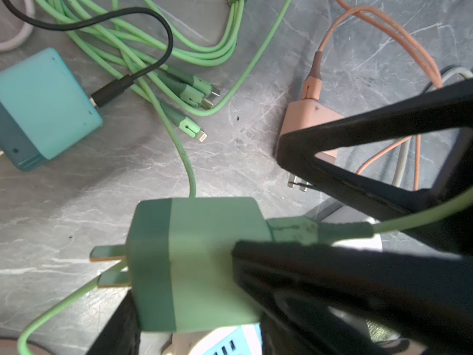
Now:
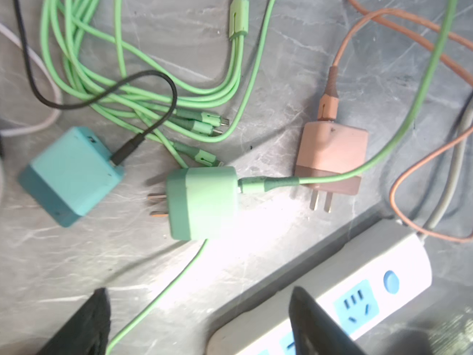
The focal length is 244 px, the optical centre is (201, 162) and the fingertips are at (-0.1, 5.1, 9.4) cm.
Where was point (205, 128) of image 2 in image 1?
[196, 94]
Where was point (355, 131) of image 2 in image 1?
[335, 114]
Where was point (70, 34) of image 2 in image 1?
out of view
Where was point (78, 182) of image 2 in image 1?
[48, 115]
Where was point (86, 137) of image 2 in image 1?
[64, 63]
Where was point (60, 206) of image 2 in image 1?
[21, 141]
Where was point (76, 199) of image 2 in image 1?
[43, 136]
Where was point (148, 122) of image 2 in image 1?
[135, 70]
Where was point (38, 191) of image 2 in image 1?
out of view
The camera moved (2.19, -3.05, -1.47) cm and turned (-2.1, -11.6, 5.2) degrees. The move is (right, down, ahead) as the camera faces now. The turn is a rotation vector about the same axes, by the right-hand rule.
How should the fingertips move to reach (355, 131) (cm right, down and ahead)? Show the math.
Same point in image 1: (335, 114)
Lens distortion: small
With the camera's turn undone = (335, 114) rotated by (2.1, 11.6, -5.2) degrees = (404, 80)
Disparity in y = 80 - 131 = -51 px
Pixels from centre = 80 - 162 = -82 px
Depth = (focal length · move down - pixels from centre · move ahead) / disparity = (244 · (-3.05) - (-82) · (-1.47)) / (-51) = (-744.2 - 120.54) / (-51) = -864.74 / (-51) = 17.0 cm
Right of the camera ≈ 10.8 cm
Down from the camera ≈ -2.0 cm
From the fingertips = (right, down, depth) - fingertips = (10.8, -2.0, 17.0) - (-0.1, 5.1, 9.4) = (10.9, -7.1, 7.6) cm
Between the fingers? no
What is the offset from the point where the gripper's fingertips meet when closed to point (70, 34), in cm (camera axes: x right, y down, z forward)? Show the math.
Same point in image 1: out of view, so can't triangulate
Estimated depth ≈ 14.2 cm
Right of the camera ≈ -7.6 cm
Down from the camera ≈ -7.0 cm
From the fingertips = (right, down, depth) - fingertips = (-7.6, -7.0, 14.2) - (-0.1, 5.1, 9.4) = (-7.5, -12.1, 4.8) cm
Between the fingers? no
